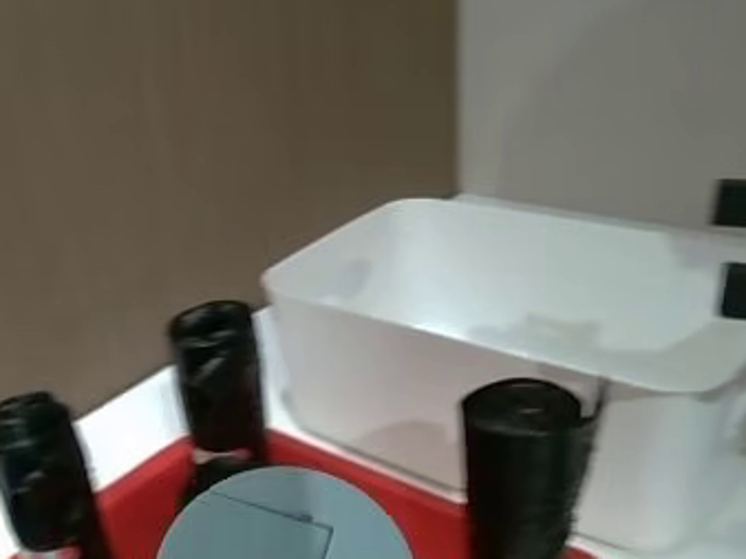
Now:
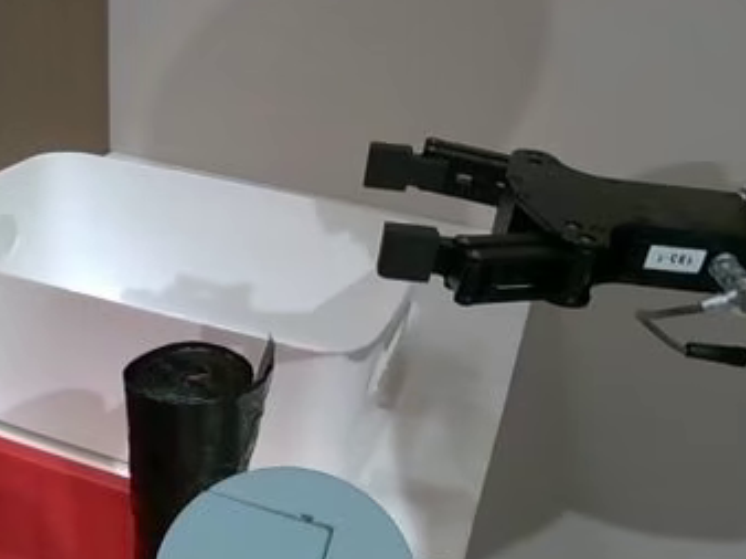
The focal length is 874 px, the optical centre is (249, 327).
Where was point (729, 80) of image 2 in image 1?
out of view
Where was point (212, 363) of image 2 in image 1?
[545, 398]
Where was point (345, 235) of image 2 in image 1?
[701, 272]
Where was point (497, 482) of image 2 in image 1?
out of view
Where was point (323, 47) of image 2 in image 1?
[685, 73]
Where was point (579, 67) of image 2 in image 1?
out of view
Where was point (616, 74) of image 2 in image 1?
out of view
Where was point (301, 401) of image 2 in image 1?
[644, 441]
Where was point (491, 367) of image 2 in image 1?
out of view
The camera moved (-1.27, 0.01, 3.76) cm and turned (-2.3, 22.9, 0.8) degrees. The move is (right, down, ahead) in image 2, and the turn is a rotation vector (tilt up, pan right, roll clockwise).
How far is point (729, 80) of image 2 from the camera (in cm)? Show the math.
Match in image 1: out of view, so can't triangulate
Estimated depth ≈ 76.4 cm
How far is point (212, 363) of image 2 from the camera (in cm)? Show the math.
Match in image 1: (545, 398)
Lens distortion: small
Corrected for the turn = (545, 398) rotated by (2.3, -22.9, -0.8) degrees = (185, 358)
Parallax in x = 185 - 212 = -27 px
Pixels from centre = 185 - 249 = -64 px
Depth = (focal length × move right - pixels from centre × move ahead) / parallax = (874 × (-1.27) - (-64) × 3.76) / (-27) = (-1109.98 - (-240.64)) / (-27) = -869.34 / (-27) = 32.2 cm
